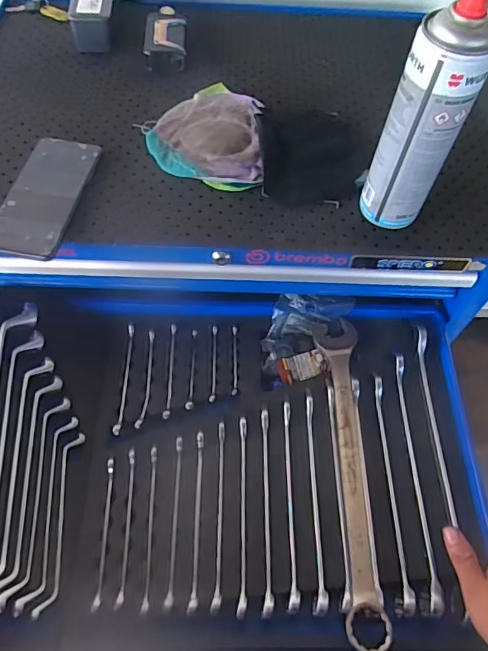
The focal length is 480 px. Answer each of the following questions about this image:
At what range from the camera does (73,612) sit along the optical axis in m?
0.468

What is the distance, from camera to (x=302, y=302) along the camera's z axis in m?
0.622

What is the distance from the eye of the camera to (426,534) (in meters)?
0.512

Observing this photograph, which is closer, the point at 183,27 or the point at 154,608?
the point at 154,608

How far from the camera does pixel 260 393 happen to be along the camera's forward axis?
0.592m

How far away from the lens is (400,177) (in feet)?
1.522

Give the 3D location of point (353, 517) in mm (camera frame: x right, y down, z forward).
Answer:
(116, 203, 509)

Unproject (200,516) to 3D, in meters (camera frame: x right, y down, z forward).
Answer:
(-0.047, 0.206, 0.519)

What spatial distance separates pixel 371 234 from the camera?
52.1 cm

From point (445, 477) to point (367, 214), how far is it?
306 millimetres

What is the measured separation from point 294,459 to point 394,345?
0.202 meters

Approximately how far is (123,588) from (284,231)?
15.75 inches

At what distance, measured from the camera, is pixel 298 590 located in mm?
486

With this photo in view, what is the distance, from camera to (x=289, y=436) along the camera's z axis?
1.855 feet

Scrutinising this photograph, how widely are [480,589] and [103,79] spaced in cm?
72.1

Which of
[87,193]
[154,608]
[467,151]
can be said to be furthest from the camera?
[467,151]

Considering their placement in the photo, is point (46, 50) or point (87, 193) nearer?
point (87, 193)

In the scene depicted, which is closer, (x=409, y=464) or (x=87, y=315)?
(x=409, y=464)

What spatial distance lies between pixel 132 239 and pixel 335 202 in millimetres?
226

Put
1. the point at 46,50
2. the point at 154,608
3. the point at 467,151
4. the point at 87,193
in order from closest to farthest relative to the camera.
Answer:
the point at 154,608, the point at 87,193, the point at 467,151, the point at 46,50

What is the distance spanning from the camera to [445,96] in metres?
0.386

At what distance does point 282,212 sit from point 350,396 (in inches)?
9.17

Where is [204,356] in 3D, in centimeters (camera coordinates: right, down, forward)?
(-5.0, 3.9, 61.6)
